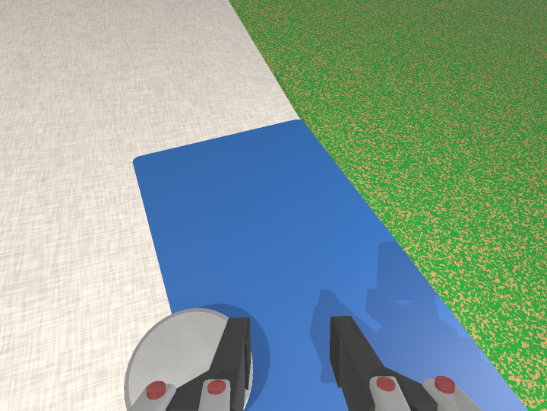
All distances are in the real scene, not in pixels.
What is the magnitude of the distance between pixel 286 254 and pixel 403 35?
2669 millimetres

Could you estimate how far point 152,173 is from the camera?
353mm

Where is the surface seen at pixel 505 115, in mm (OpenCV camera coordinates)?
(1372, -532, 1810)

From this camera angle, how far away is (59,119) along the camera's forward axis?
1.304 feet

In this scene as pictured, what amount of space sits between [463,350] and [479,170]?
1532mm

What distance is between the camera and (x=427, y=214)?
1.31 metres

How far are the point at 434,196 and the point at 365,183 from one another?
0.31m

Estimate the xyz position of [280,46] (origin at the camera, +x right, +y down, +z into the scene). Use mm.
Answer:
(50, -1105, 2127)

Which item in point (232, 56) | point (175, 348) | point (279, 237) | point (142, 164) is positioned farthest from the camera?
point (232, 56)

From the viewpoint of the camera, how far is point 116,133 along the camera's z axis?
39.0cm

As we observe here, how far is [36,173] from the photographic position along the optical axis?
0.34 metres

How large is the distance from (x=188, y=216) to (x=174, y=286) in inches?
3.02

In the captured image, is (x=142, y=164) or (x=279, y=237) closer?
(x=279, y=237)

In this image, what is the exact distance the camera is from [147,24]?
1.883 feet

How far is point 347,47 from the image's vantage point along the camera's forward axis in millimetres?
2184

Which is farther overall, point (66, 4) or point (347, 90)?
point (347, 90)

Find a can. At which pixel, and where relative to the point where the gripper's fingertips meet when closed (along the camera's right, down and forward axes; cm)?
(176, 352), offset (-7.3, 5.0, 9.3)

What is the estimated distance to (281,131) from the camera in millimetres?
415
